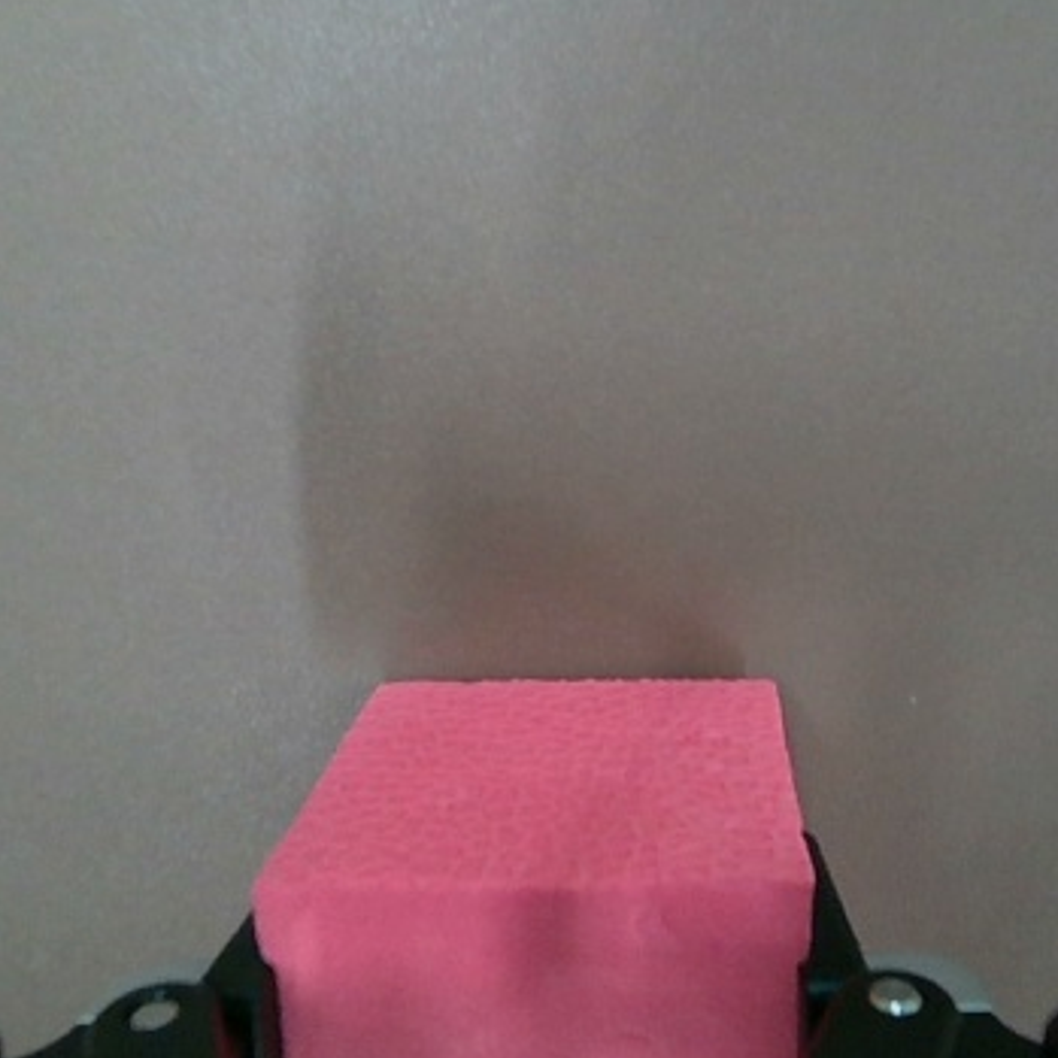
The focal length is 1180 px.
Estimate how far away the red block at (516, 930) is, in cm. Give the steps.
Real span: about 5.9 cm
Endpoints: (259, 930), (807, 930)
Span in pixels = 807 - 259 = 548 px
Depth = focal length * real span / span in pixels = 1180 * 5.9 / 548 = 12.7 cm
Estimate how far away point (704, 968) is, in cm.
12.5
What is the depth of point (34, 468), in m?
0.172
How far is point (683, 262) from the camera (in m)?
0.167
